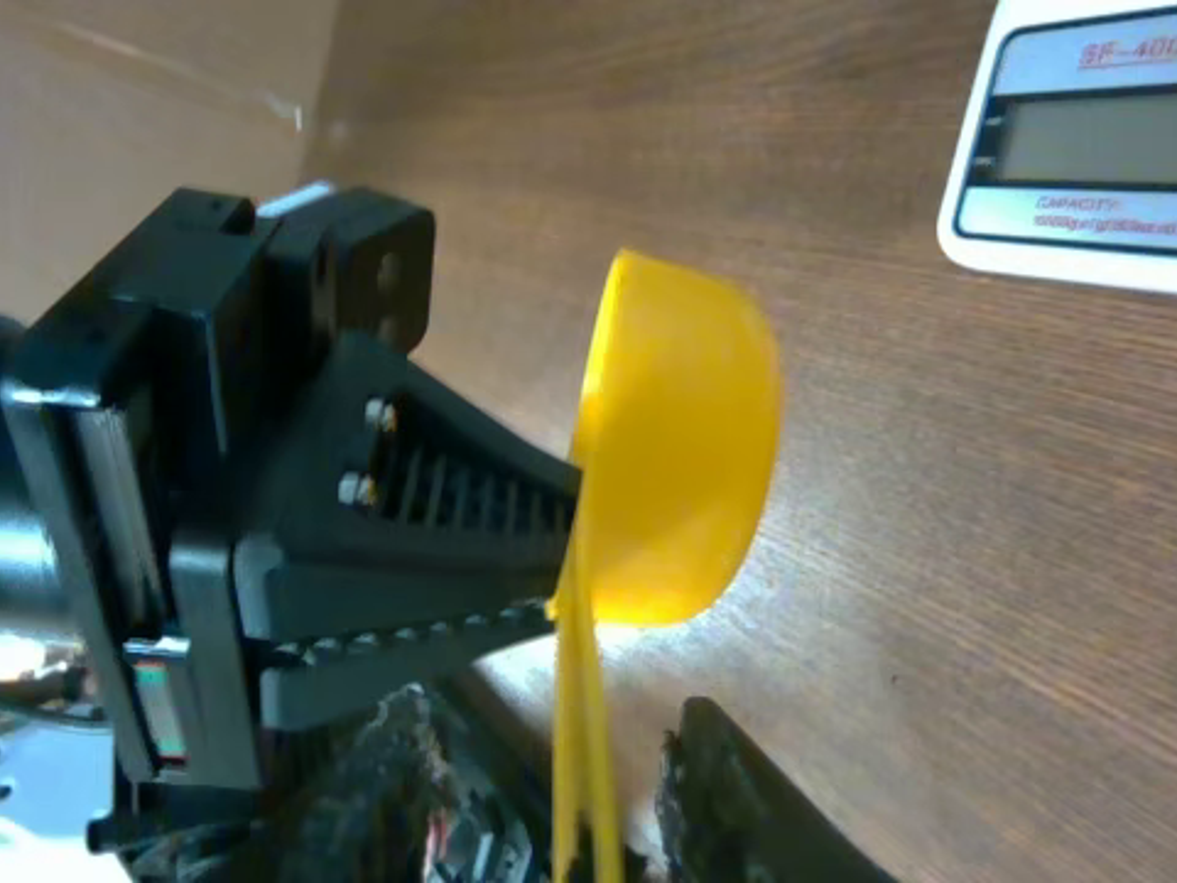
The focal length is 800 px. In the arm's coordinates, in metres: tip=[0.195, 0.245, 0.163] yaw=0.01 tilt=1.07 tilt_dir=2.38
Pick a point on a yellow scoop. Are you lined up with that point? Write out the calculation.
Yellow scoop: pixel (680, 396)
Going straight down, the gripper lands at: (1116, 678)
Offset right in the picture ≈ -0.005 m
Offset up in the picture ≈ 0.048 m
Picture right, in the arm's axes = (cos(yaw), sin(yaw)) = (cos(0.01), sin(0.01)) = (1.000, 0.010)
Picture up, in the arm's axes = (-sin(yaw), cos(yaw)) = (-0.010, 1.000)
Move = offset right × picture right + offset up × picture up = -0.005 × (1.000, 0.010) + 0.048 × (-0.010, 1.000) = (-0.005, 0.048) m
New position = tip + move = (0.195, 0.245) + (-0.005, 0.048) = (0.190, 0.293) m
Length of the move = √((-0.005)² + 0.048²) = 0.048 m
Lined up (within 0.02 m)? 0.048 ≥ 0.02, so no
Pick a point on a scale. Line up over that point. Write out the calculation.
Scale: pixel (1148, 172)
Going straight down, the gripper lands at: (1116, 678)
Offset right in the picture ≈ 0.030 m
Offset up in the picture ≈ 0.119 m
Picture right, in the arm's axes = (cos(yaw), sin(yaw)) = (cos(0.01), sin(0.01)) = (1.000, 0.010)
Picture up, in the arm's axes = (-sin(yaw), cos(yaw)) = (-0.010, 1.000)
Move = offset right × picture right + offset up × picture up = 0.030 × (1.000, 0.010) + 0.119 × (-0.010, 1.000) = (0.029, 0.119) m
New position = tip + move = (0.195, 0.245) + (0.029, 0.119) = (0.224, 0.364) m
Length of the move = √(0.029² + 0.119²) = 0.122 m
Already lined up (within 0.02 m)? 0.122 ≥ 0.02, so no
